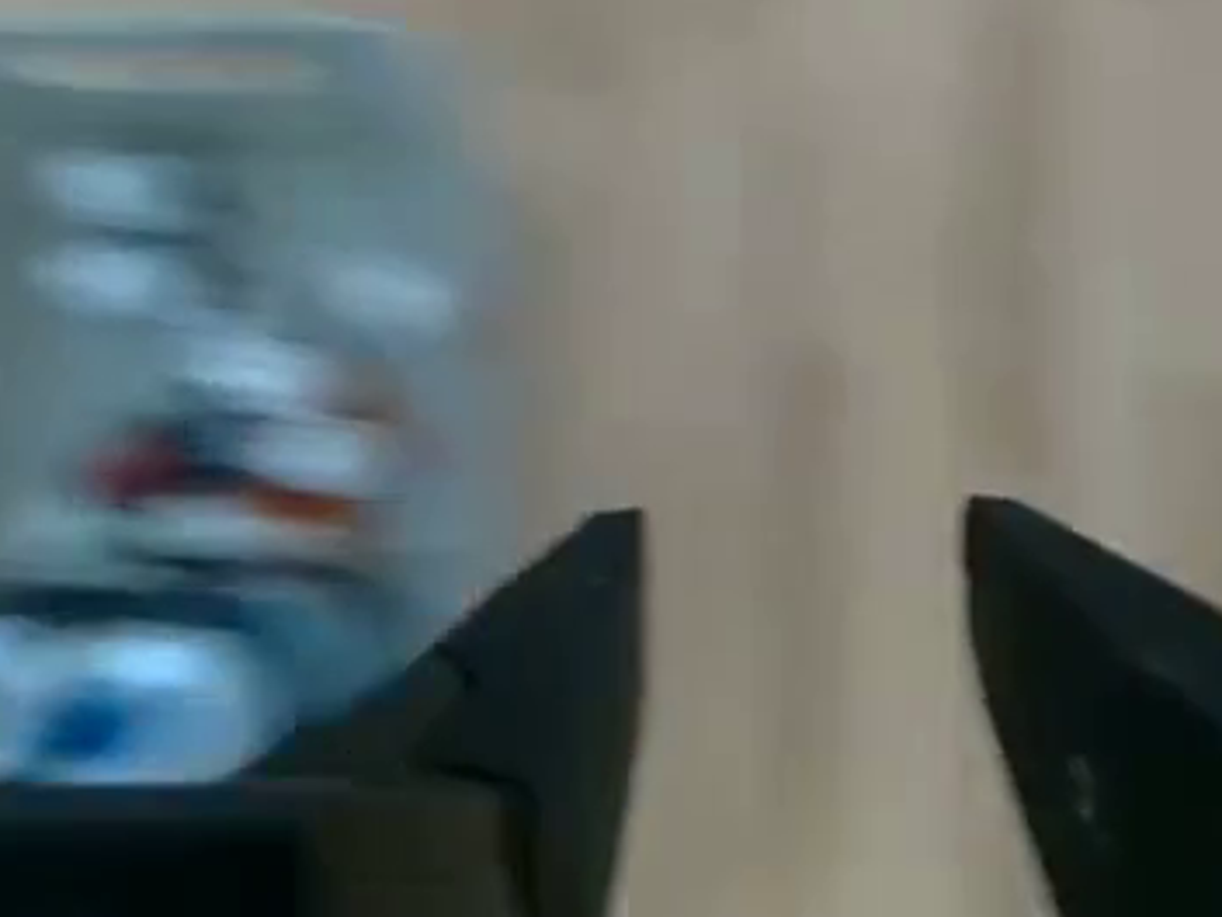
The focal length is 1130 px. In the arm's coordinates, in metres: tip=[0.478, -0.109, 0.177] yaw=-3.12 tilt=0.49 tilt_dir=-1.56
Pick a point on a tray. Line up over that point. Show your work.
Tray: at (98, 397)
Where the gripper would land: (733, 513)
Offset right in the image ≈ -0.164 m
Offset up in the image ≈ 0.031 m
Image right, in the arm's axes = (cos(yaw), sin(yaw)) = (cos(-3.12), sin(-3.12)) = (-1.000, -0.022)
Image up, in the arm's axes = (-sin(yaw), cos(yaw)) = (0.022, -1.000)
Move = offset right * image right + offset up * image up = -0.164 * (-1.000, -0.022) + 0.031 * (0.022, -1.000) = (0.165, -0.027) m
Goal = tip + move = (0.478, -0.109) + (0.165, -0.027) = (0.643, -0.136) m
Distance to move = sqrt(0.165^2 + (-0.027)^2) = 0.167 m
Lined up to begin with (within 0.02 m)? 0.167 >= 0.02, so no
